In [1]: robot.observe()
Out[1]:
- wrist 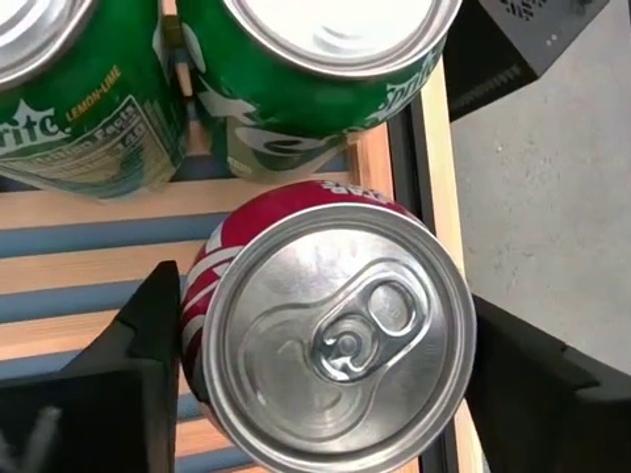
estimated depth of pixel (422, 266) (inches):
3.3
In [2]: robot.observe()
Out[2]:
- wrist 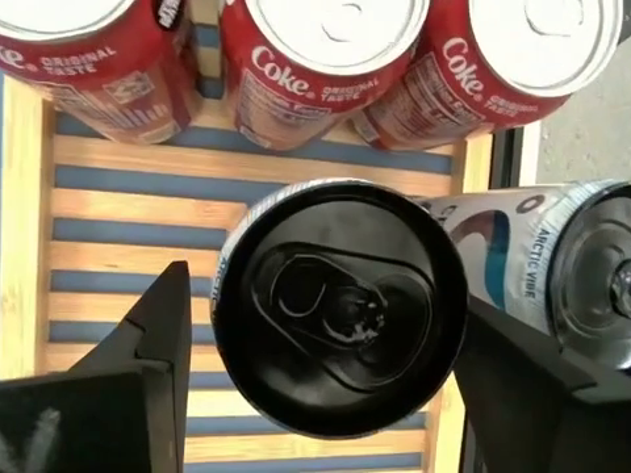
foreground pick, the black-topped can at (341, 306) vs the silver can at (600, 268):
black-topped can
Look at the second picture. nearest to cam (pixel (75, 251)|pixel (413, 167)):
pixel (75, 251)
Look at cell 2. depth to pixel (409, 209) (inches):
3.3
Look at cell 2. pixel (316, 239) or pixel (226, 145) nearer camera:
pixel (316, 239)
